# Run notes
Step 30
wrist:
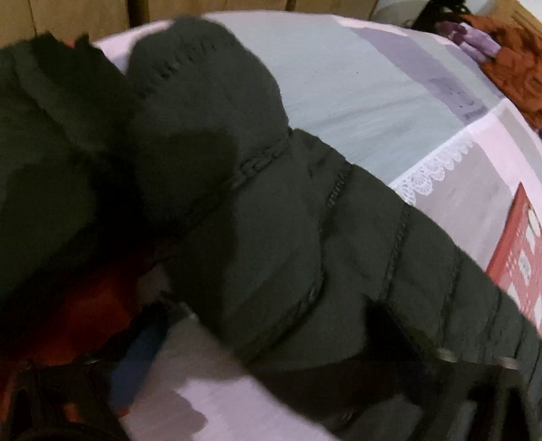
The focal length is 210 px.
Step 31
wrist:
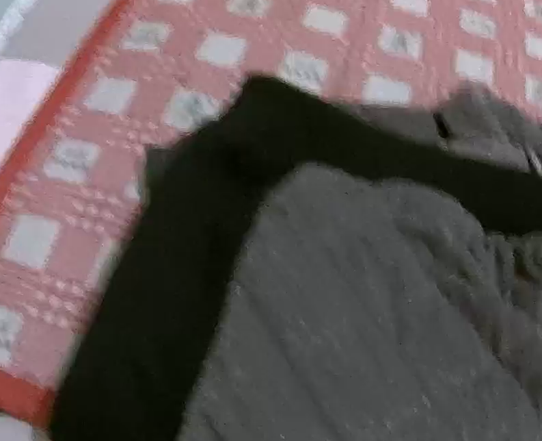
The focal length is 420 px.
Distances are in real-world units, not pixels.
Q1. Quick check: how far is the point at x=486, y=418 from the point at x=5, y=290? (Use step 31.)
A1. Roughly 35.3 centimeters.

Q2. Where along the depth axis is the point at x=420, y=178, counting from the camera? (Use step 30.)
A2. Roughly 23.7 centimeters.

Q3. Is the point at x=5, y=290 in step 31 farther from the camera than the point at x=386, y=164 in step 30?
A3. Yes.

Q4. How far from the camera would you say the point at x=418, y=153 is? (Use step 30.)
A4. Roughly 26.1 centimeters.

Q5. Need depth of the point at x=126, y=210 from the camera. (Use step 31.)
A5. Roughly 33.4 centimeters.

